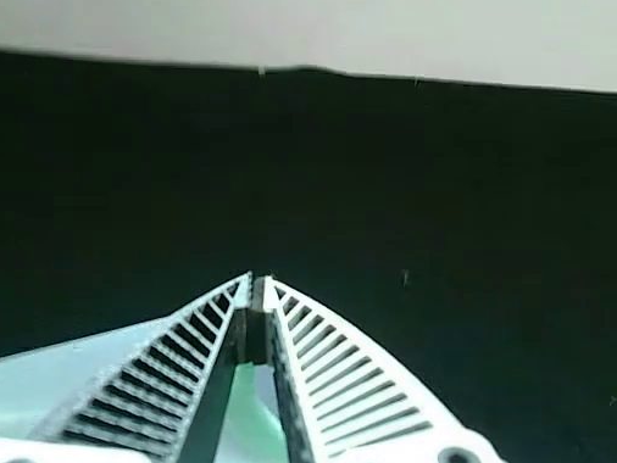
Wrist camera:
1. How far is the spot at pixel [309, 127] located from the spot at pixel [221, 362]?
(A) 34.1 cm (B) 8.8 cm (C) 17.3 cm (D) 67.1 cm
A
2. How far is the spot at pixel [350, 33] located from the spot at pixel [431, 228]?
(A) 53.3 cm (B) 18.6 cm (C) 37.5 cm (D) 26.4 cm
B
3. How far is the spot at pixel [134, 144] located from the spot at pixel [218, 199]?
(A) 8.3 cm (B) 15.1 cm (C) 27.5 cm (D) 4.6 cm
A
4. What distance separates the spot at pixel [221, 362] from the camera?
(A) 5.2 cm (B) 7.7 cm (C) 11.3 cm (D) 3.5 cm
C
